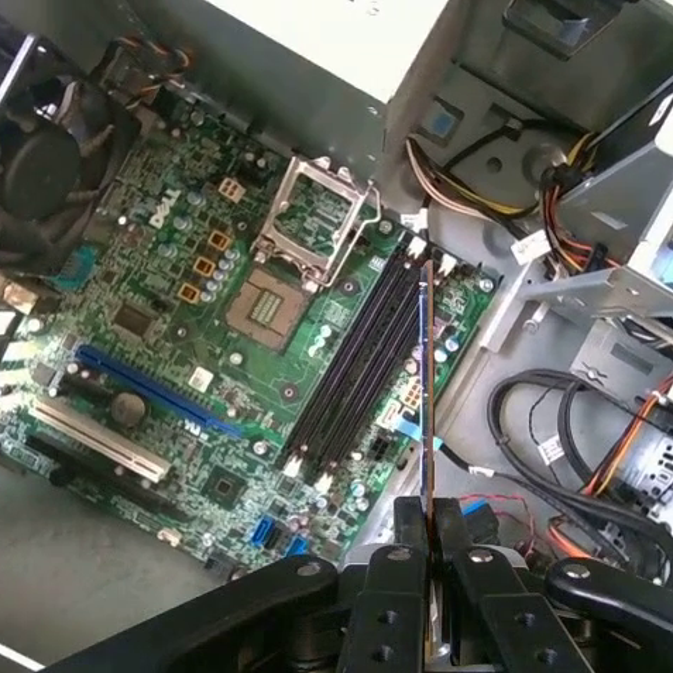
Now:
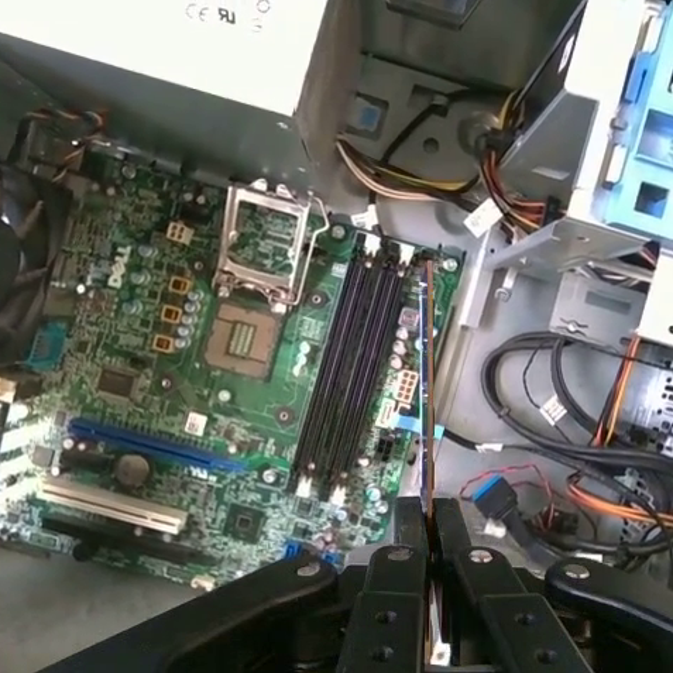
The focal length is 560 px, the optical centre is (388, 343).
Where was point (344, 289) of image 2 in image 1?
[378, 284]
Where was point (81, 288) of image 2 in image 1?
[122, 219]
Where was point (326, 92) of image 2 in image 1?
[416, 89]
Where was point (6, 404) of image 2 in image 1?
[21, 314]
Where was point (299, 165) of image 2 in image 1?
[370, 153]
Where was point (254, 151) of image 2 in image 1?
[326, 128]
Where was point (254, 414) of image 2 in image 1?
[260, 383]
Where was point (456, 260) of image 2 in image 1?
[492, 282]
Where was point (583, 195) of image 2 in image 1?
[648, 249]
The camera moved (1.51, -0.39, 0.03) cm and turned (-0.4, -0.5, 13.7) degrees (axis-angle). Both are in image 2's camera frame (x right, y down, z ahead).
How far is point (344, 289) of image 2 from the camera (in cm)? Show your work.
Same point in image 1: (378, 284)
Lens distortion: small
With the camera's turn undone = (378, 284) rotated by (0.4, 0.5, -13.7) degrees = (369, 284)
Shift in x = 369 - 344 = 25 px
Pixels from centre = 369 - 388 = -19 px
Depth = (focal length * move right - pixels from centre * move ahead) / shift = (560 * 1.51 - (-19) * 0.03) / 25 = (845.6 - (-0.57)) / 25 = 846.17 / 25 = 33.8 cm
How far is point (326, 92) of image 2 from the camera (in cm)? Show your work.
Same point in image 1: (416, 89)
Lens distortion: small
With the camera's turn undone = (416, 89) rotated by (0.4, 0.5, -13.7) degrees = (359, 84)
Shift in x = 359 - 326 = 33 px
Pixels from centre = 359 - 388 = -29 px
Depth = (focal length * move right - pixels from centre * move ahead) / shift = (560 * 1.51 - (-29) * 0.03) / 33 = (845.6 - (-0.87)) / 33 = 846.47 / 33 = 25.7 cm
